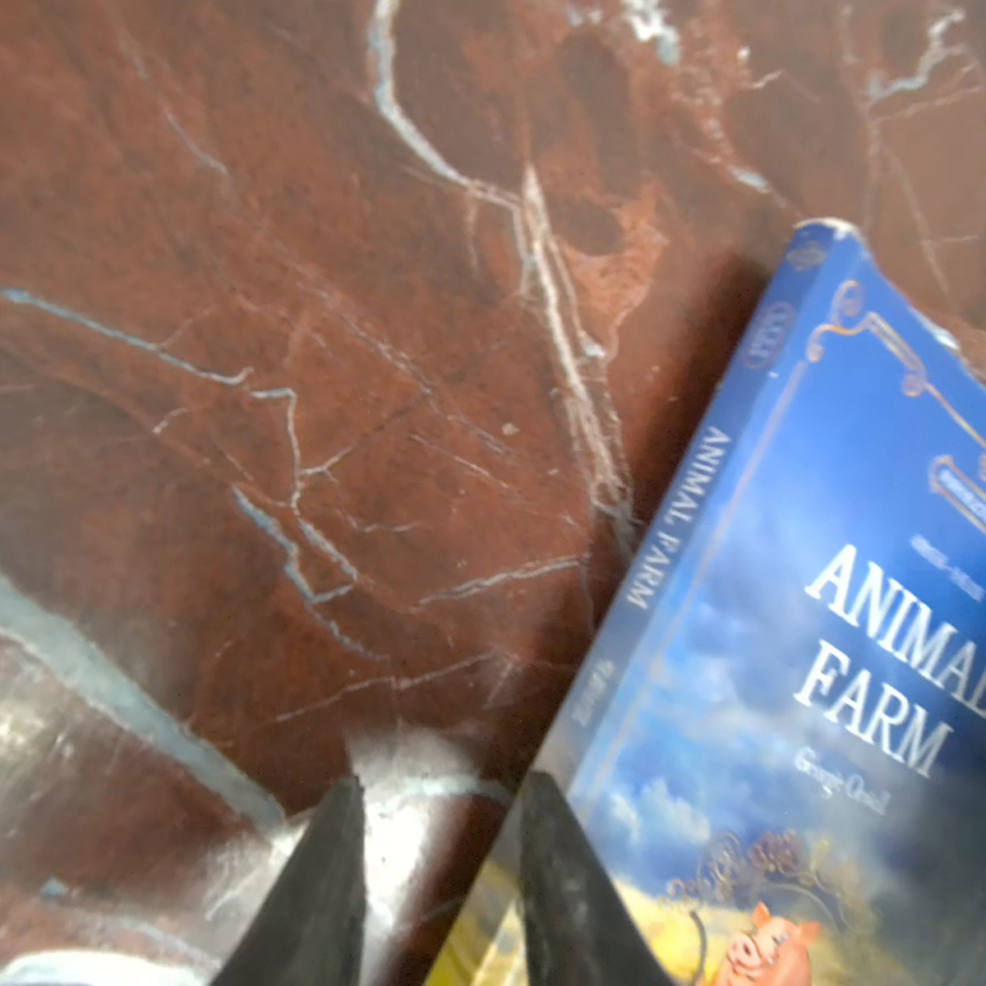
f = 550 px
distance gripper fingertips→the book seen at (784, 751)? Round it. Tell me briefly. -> Distance from the claw tips to the book seen at (784, 751) is estimated at 0.08 m.
